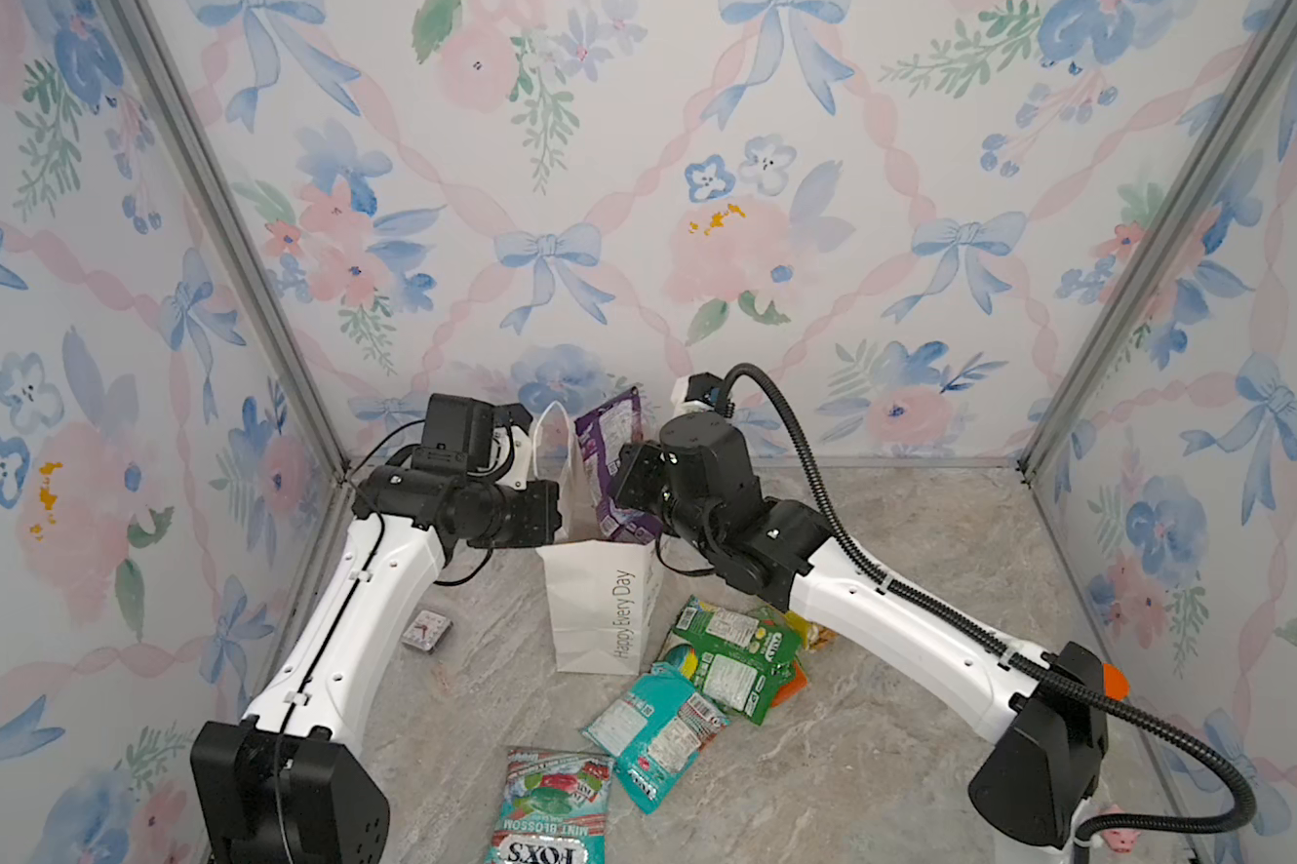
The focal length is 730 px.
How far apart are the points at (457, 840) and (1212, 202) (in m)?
1.18
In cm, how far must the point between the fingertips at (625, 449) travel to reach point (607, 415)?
6.1
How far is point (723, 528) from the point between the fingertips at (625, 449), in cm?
22.5
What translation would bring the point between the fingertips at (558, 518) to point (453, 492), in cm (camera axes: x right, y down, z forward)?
-5.4, -1.3, -25.0
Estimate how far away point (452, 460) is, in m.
0.62
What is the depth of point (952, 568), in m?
1.10
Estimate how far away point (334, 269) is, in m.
0.99
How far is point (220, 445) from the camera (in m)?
0.95
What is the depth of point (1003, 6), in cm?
77.7
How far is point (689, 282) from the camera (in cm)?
101.7
